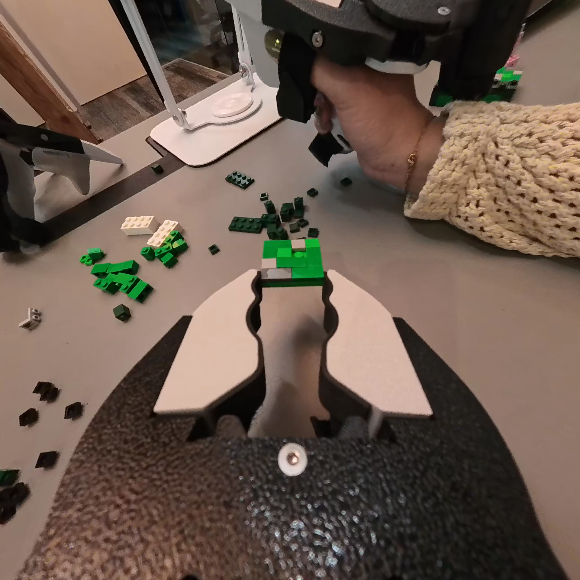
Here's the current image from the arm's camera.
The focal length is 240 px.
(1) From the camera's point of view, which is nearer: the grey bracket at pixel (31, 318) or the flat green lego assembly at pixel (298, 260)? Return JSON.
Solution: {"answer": "flat green lego assembly"}
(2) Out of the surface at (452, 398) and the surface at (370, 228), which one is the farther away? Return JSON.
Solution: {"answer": "surface at (370, 228)"}
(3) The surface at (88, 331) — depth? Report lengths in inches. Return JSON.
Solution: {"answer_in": 7.8}
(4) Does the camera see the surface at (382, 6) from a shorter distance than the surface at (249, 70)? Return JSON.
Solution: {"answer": true}
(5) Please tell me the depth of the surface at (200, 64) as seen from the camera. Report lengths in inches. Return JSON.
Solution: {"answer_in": 103.7}
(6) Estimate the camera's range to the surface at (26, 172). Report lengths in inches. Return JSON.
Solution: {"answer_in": 10.6}
